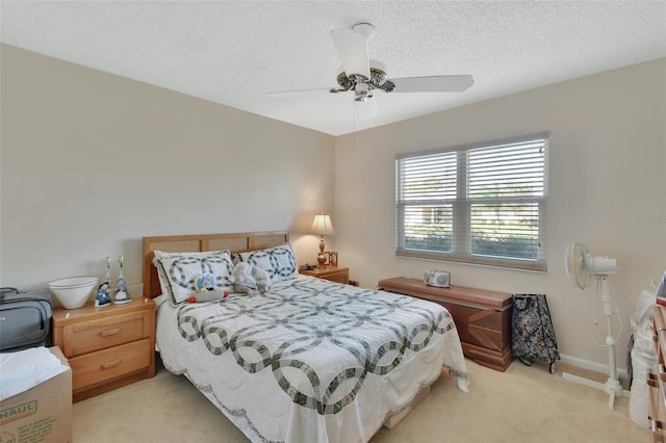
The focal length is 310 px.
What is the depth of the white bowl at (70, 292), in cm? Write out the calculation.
Endpoints: (48, 287), (97, 283)
Real span ~ 36.7 cm
Span in pixels = sqrt((97 - 48)**2 + (287 - 283)**2) = 49 px
Distance = focal length * real span / span in pixels = 310 * 36.7 / 49 = 232.2 cm
